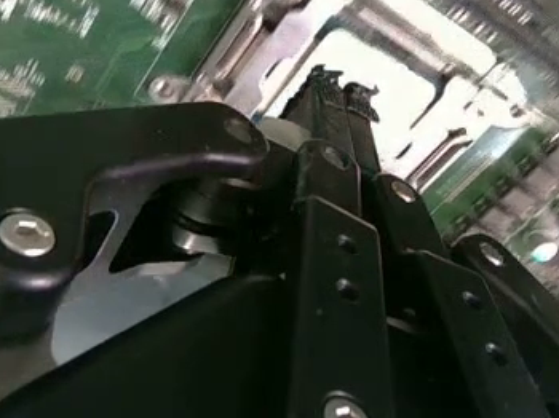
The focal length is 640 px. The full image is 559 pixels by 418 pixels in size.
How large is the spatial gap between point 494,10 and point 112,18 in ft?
0.357

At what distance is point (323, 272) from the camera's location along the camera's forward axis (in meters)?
0.085

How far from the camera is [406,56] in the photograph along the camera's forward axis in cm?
17.9

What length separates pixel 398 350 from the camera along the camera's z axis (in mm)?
89

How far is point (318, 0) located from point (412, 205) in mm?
73

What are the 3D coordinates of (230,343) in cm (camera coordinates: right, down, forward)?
(-0.6, 1.6, 7.7)

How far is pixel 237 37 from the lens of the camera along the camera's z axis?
0.176m

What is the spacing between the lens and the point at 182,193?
0.106 metres

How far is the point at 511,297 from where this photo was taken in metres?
0.109

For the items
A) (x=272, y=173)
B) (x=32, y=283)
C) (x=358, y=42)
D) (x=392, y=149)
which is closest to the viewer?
(x=32, y=283)

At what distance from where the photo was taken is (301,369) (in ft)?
0.224

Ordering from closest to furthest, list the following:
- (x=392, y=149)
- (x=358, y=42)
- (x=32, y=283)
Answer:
1. (x=32, y=283)
2. (x=358, y=42)
3. (x=392, y=149)

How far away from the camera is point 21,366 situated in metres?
0.070

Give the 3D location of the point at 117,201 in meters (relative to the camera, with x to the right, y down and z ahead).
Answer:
(-0.023, -0.001, 0.091)

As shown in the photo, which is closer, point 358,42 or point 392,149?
point 358,42

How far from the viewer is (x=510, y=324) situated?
107 millimetres

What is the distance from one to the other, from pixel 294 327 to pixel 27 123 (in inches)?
1.79

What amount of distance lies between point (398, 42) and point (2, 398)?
14.3 cm

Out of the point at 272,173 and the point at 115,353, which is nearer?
the point at 115,353

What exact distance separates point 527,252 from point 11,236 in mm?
197

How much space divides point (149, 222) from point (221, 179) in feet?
0.047

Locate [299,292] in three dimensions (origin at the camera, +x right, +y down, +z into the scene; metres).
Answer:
(0.002, 0.010, 0.079)

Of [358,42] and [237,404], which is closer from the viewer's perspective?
[237,404]
